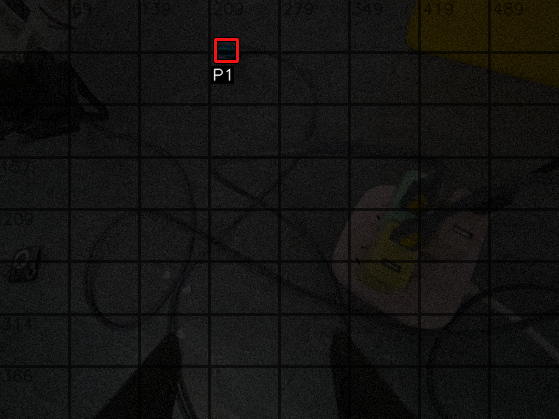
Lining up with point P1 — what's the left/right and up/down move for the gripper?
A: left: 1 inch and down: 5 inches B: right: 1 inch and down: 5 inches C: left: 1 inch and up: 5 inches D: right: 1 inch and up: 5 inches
C
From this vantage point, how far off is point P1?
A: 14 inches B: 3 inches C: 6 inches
A
